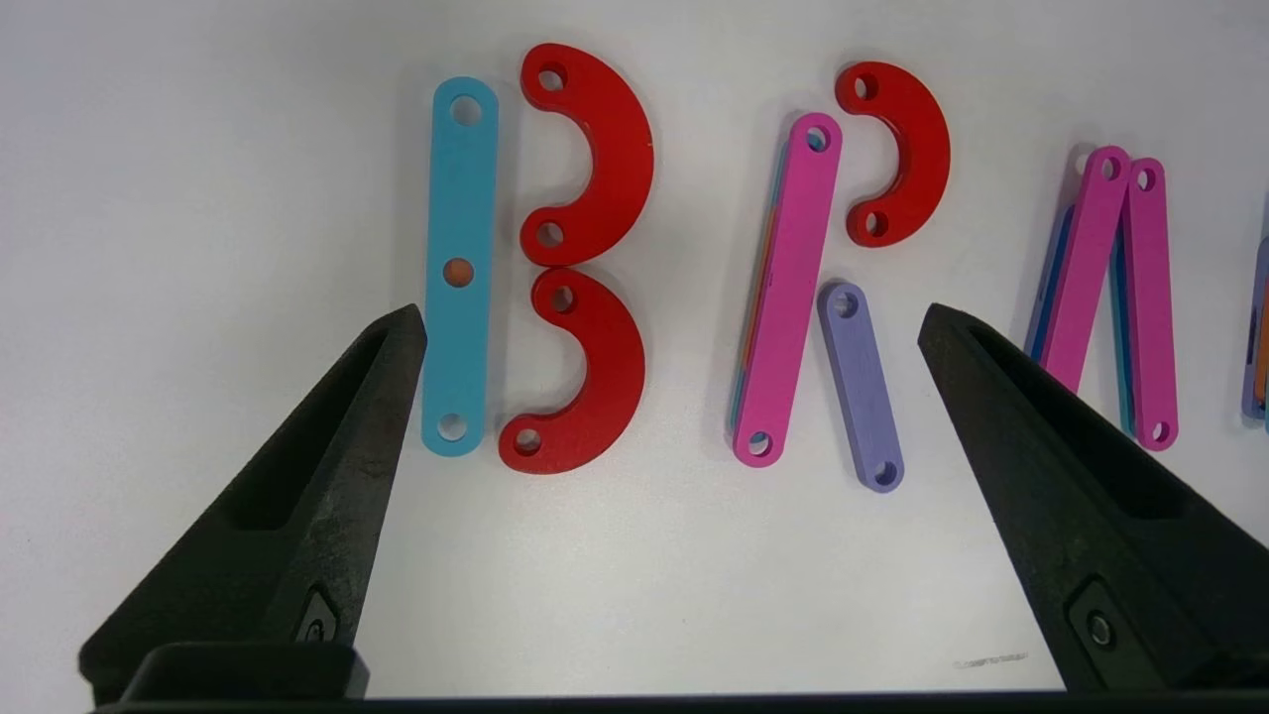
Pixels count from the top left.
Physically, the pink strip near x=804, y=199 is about 131 millimeters in length.
